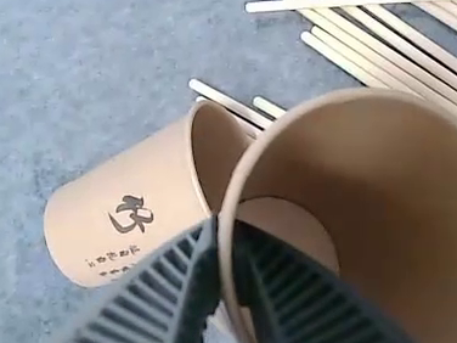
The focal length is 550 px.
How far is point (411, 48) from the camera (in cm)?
28.5
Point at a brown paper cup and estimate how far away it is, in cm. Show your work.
Pixel: (103, 220)
Edge pixels: (52, 256), (241, 130)
Size in pixels = sqrt((241 - 52)^2 + (256 - 130)^2) = 227 px
Actual size: about 10.4 cm
Depth = focal length * actual size / size in pixels = 550 * 10.4 / 227 = 25.2 cm
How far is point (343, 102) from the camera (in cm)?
13.8
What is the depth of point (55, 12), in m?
0.354
